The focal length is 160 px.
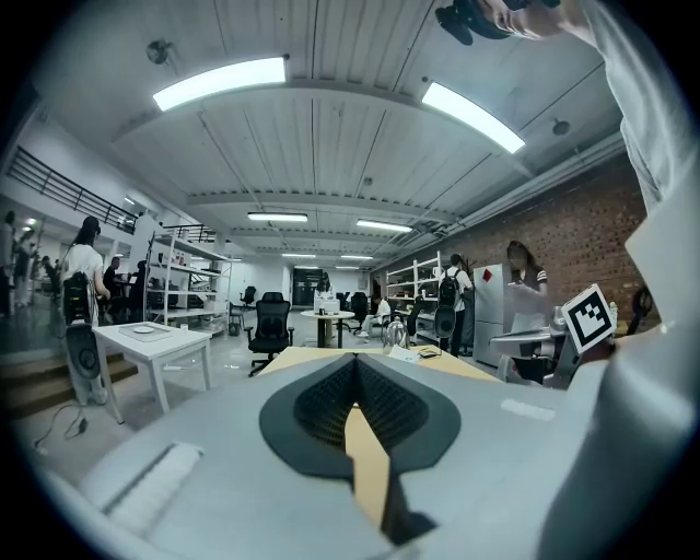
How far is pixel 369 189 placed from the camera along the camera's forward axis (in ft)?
8.59

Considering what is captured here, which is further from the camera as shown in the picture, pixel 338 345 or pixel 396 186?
pixel 338 345

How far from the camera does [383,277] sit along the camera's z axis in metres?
5.36

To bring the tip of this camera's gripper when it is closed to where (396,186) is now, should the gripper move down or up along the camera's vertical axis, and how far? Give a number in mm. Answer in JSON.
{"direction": "up", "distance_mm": 1555}

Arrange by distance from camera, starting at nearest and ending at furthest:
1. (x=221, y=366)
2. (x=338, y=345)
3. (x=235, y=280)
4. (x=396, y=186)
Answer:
(x=221, y=366) < (x=396, y=186) < (x=338, y=345) < (x=235, y=280)

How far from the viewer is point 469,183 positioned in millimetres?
2155

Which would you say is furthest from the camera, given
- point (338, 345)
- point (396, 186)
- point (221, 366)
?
point (338, 345)

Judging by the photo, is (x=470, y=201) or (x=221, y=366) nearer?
(x=221, y=366)

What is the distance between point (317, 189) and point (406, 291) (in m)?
3.58

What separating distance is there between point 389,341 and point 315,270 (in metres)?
4.88

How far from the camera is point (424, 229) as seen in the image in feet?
12.21

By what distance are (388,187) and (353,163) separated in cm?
79.5

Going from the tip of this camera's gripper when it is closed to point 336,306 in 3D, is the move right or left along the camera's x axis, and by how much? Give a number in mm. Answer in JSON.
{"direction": "left", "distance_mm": 272}

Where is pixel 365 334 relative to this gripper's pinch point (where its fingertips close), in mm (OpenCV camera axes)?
(302, 1198, 3382)

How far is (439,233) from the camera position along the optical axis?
3.49 meters

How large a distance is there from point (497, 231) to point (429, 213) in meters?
1.35

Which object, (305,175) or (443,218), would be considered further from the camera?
(443,218)

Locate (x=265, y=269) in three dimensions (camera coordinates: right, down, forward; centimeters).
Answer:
(-271.5, -23.2, 485.3)

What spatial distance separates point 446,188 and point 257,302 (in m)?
3.54

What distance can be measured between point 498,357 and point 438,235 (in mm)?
2868

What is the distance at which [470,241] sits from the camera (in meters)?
2.98

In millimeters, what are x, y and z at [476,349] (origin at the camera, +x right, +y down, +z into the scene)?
(2018, 1177, 2182)

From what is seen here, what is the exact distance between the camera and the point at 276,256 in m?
4.97

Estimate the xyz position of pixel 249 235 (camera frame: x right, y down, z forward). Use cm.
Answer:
(-285.3, -116.1, 415.1)

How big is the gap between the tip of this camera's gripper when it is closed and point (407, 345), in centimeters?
81.5

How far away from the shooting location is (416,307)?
3.07 m

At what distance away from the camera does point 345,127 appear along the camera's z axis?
56.56 inches
